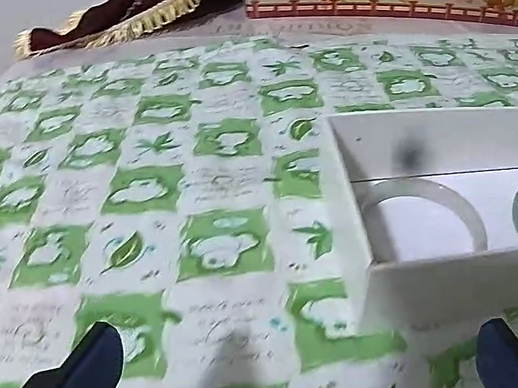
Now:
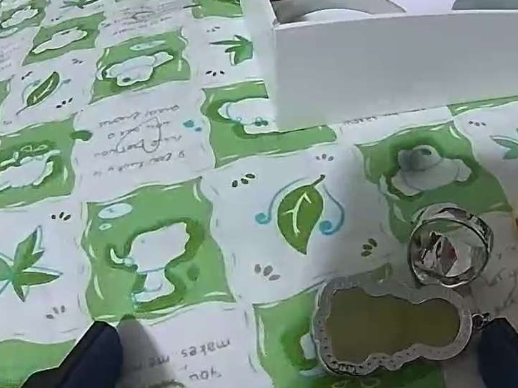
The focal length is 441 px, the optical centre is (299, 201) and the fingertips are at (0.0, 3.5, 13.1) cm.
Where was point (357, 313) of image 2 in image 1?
out of view
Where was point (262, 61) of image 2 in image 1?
[343, 260]
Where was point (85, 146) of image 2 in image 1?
[176, 330]
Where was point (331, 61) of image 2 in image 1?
[412, 293]
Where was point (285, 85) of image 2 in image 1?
[370, 308]
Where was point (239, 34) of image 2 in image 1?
[319, 221]
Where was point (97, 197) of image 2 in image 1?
[190, 386]
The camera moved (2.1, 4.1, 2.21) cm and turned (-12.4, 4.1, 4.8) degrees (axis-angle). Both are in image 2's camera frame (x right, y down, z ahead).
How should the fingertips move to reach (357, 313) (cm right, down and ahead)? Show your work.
Same point in image 1: out of view, so can't triangulate
Depth ≈ 11.4 cm
Right of the camera = (x - centre x) · depth / focal length = (357 - 299) · 11.4 / 441 = 1.5 cm
Down from the camera = (y - centre y) · depth / focal length = (313 - 201) · 11.4 / 441 = 2.9 cm
Offset = (right, down, depth) - fingertips = (1.5, 2.9, 11.4) - (0.0, 3.5, 13.1) = (1.5, -0.6, -1.7) cm
Is that point where the fingertips would close? yes
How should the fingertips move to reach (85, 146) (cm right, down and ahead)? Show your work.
Same point in image 1: (176, 330)
Lens distortion: too large to triangulate
Depth ≈ 15.3 cm
Right of the camera ≈ -8.2 cm
Down from the camera ≈ -2.1 cm
Offset = (right, down, depth) - fingertips = (-8.2, -2.1, 15.3) - (0.0, 3.5, 13.1) = (-8.2, -5.6, 2.2) cm
Is that point where the fingertips would close? no
